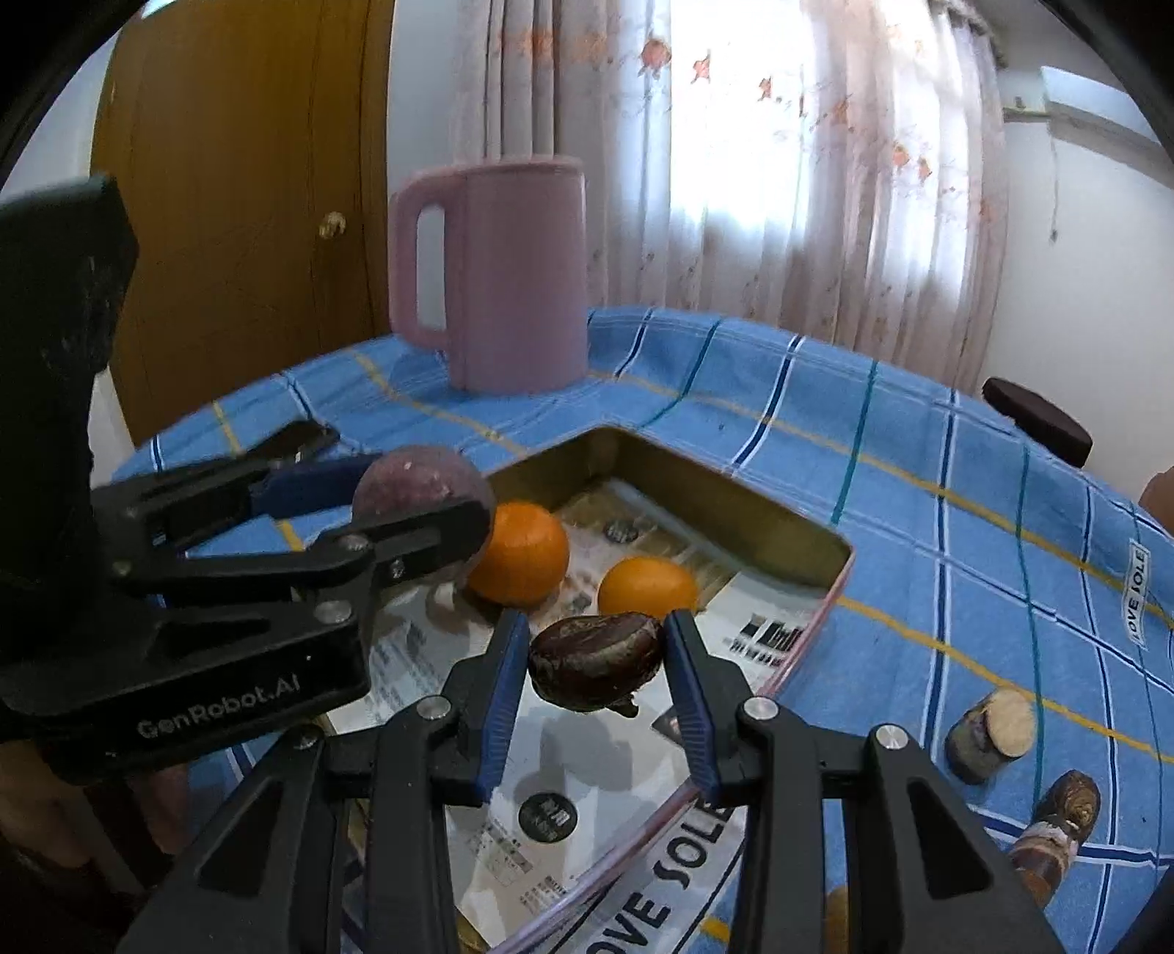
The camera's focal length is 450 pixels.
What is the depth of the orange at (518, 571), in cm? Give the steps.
Real span ≈ 4.5 cm
Edge pixels: (504, 606), (544, 508)
Apparent span = sqrt((544 - 504)^2 + (606 - 508)^2) = 106 px
Depth = focal length * real span / apparent span = 450 * 4.5 / 106 = 19.1 cm
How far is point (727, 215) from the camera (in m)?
0.974
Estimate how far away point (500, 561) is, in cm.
17.7
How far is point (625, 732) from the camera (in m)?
0.146
